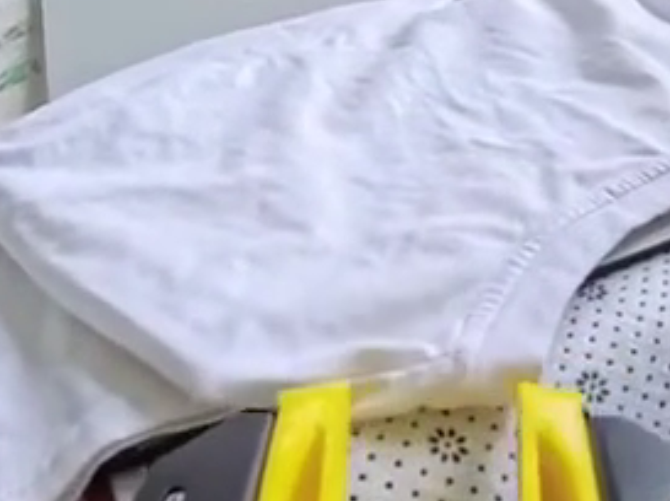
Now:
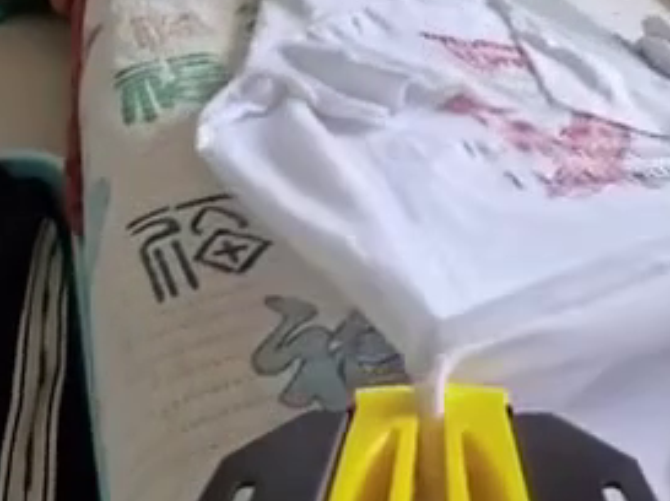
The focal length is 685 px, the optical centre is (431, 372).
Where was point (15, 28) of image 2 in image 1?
out of view
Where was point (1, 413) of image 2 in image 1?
out of view
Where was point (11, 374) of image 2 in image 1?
out of view
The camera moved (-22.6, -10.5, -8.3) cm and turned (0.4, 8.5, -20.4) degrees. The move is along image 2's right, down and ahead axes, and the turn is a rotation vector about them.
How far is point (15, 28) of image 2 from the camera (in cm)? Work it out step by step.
In image 1: out of view, so can't triangulate
Depth by eye ≈ 152.3 cm
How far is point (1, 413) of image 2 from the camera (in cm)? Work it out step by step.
In image 1: out of view, so can't triangulate
Depth by eye ≈ 51.3 cm
